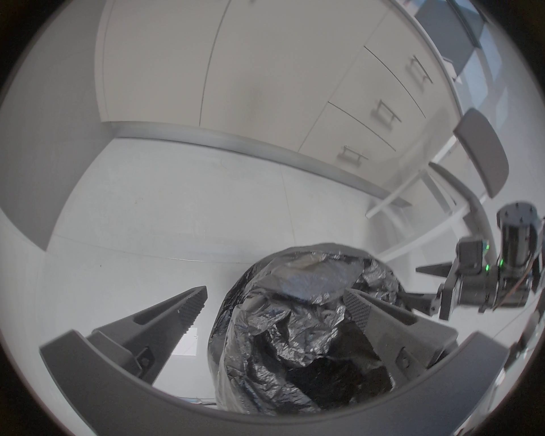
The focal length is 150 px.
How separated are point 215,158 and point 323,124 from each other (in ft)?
1.380

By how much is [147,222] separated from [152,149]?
0.324 meters

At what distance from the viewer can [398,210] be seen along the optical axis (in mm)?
1030

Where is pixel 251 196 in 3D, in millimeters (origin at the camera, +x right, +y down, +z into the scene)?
(-70, -73, 486)

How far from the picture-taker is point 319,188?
0.669 meters

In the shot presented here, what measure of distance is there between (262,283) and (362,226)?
70.7cm

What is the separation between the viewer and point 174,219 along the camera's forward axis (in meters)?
0.346

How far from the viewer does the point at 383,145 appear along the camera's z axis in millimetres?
523

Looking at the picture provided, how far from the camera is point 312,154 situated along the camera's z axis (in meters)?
0.569

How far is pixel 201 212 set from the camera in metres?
0.389

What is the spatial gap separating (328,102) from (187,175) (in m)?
0.523

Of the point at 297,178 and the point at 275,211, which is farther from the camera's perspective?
the point at 297,178

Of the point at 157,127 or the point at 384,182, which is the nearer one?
the point at 157,127

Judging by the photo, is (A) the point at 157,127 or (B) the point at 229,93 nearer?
(B) the point at 229,93

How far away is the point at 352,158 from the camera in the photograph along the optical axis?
23.20 inches

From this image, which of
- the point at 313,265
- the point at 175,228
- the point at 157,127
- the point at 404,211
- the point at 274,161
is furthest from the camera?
the point at 404,211

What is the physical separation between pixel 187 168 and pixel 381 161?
85.6 cm

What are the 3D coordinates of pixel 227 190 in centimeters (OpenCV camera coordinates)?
(-14.5, -9.0, 46.2)

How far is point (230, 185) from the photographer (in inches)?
18.85

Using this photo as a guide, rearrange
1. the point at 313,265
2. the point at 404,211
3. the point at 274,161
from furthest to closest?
the point at 404,211
the point at 274,161
the point at 313,265

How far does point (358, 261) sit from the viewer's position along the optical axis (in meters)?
0.133

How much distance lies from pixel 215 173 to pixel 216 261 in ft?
1.008

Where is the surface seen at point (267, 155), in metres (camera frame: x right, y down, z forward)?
(-0.021, -0.275, 0.618)
